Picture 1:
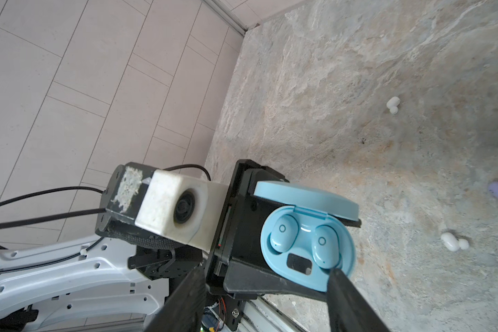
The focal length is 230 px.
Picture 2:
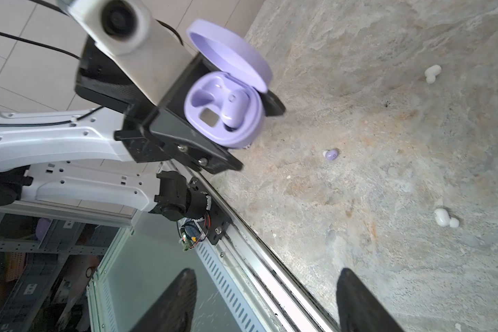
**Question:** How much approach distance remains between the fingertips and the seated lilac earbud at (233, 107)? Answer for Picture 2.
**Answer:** about 7 cm

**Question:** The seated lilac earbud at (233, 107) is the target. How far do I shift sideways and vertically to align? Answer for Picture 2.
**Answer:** 1 cm left and 5 cm up

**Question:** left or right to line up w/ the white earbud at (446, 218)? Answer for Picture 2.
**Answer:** right

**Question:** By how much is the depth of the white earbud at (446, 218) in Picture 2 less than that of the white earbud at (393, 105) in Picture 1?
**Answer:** 10 cm

